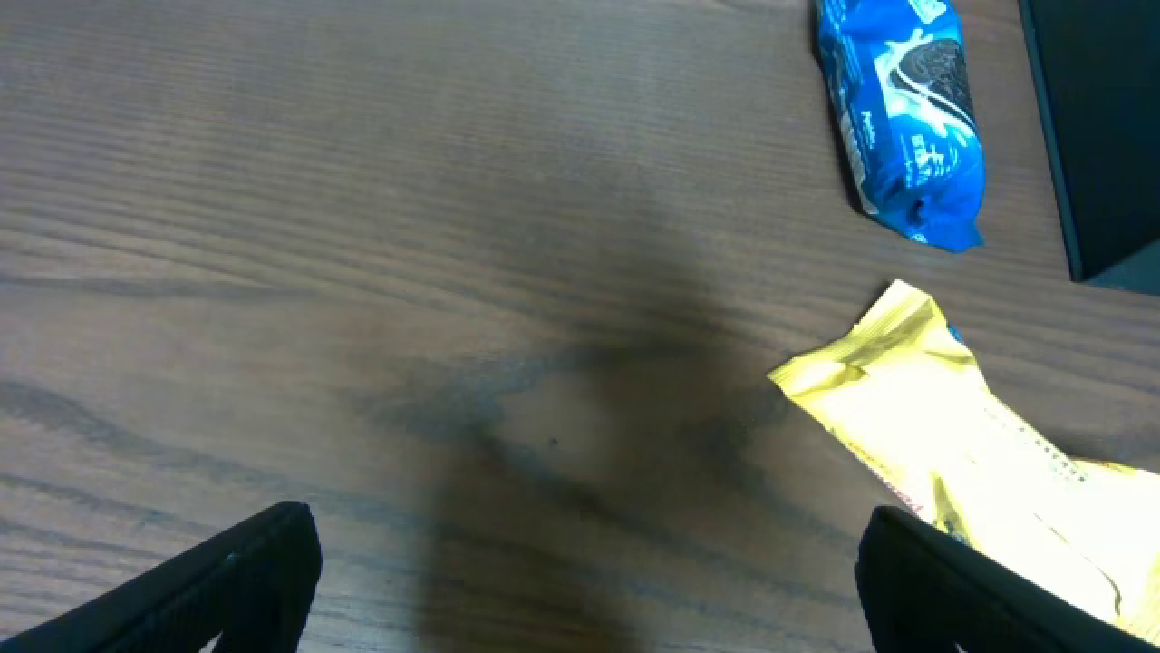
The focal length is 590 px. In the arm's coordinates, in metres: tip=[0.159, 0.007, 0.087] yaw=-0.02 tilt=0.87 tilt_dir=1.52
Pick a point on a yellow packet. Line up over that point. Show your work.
Yellow packet: at (1048, 510)
Where the gripper would land: (567, 561)
Offset right in the image ≈ 0.137 m
Offset up in the image ≈ 0.014 m
Image right, in the arm's axes = (cos(yaw), sin(yaw)) = (cos(-0.02), sin(-0.02)) = (1.000, -0.020)
Image up, in the arm's axes = (-sin(yaw), cos(yaw)) = (0.020, 1.000)
Move = offset right · image right + offset up · image up = 0.137 · (1.000, -0.020) + 0.014 · (0.020, 1.000) = (0.137, 0.011) m
Goal = tip + move = (0.159, 0.007) + (0.137, 0.011) = (0.296, 0.018) m
Distance to move = √(0.137² + 0.011²) = 0.137 m
Lined up before moving (within 0.02 m)? 0.137 ≥ 0.02, so no
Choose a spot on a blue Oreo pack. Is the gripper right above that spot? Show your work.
Blue Oreo pack: at (889, 38)
Where the gripper would land: (567, 561)
Offset right in the image ≈ 0.124 m
Offset up in the image ≈ 0.197 m
Image right, in the arm's axes = (cos(yaw), sin(yaw)) = (cos(-0.02), sin(-0.02)) = (1.000, -0.020)
Image up, in the arm's axes = (-sin(yaw), cos(yaw)) = (0.020, 1.000)
Move = offset right · image right + offset up · image up = 0.124 · (1.000, -0.020) + 0.197 · (0.020, 1.000) = (0.128, 0.195) m
Goal = tip + move = (0.159, 0.007) + (0.128, 0.195) = (0.287, 0.202) m
Distance to move = √(0.128² + 0.195²) = 0.233 m
Lined up (within 0.02 m)? 0.233 ≥ 0.02, so no
